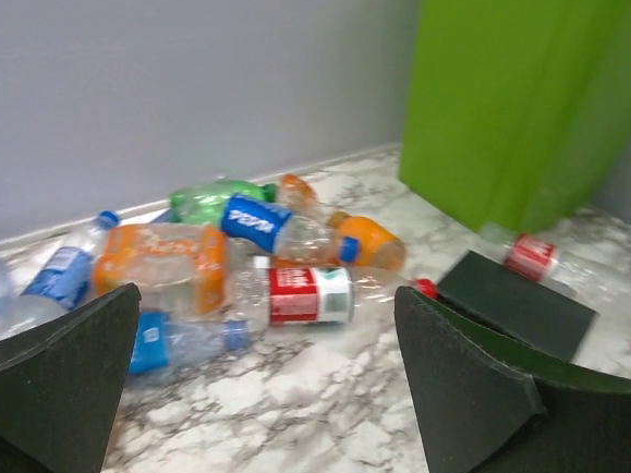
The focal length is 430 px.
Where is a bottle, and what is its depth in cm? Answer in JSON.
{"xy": [165, 342], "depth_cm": 41.6}
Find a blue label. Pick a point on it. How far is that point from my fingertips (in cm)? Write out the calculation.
Where the fingertips would meet: at (266, 296), depth ≈ 14.9 cm
Blue label: at (256, 220), depth ≈ 51.5 cm
Ahead = object depth - fingertip depth = 51.5 - 14.9 = 36.6 cm
Right of the fingertips ≈ -2.8 cm
Down from the fingertips ≈ -4.4 cm
Straight-line distance = sqrt(ahead^2 + right^2 + down^2) = sqrt(36.6^2 + (-2.8)^2 + (-4.4)^2) = 37.0 cm
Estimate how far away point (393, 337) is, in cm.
48.4
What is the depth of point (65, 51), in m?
0.518
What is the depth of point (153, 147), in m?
0.639
